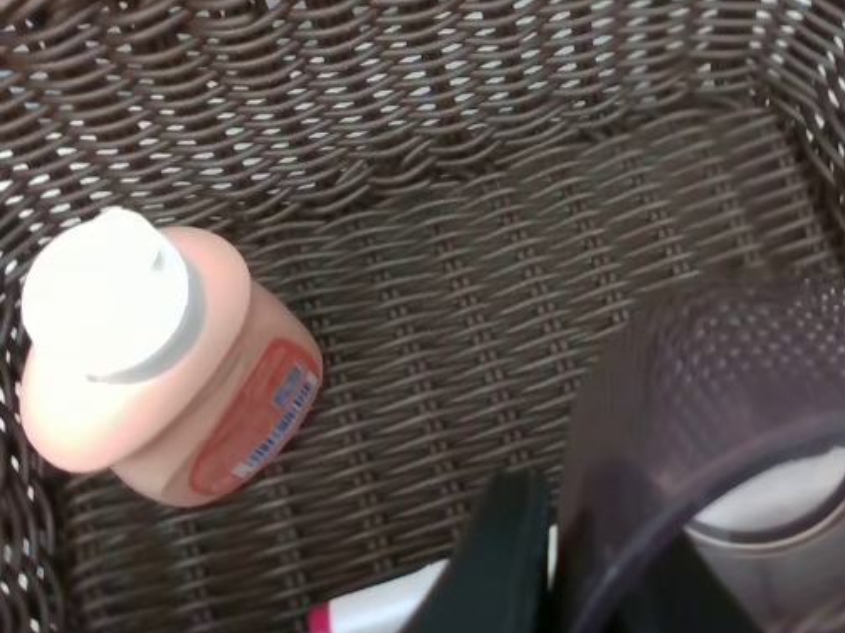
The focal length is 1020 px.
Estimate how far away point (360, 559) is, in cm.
27.3
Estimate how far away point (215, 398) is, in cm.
21.6
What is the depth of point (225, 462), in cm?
24.9
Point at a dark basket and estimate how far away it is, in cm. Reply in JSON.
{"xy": [501, 93], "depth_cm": 29.7}
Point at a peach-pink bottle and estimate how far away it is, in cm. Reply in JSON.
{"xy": [173, 376], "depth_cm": 19.7}
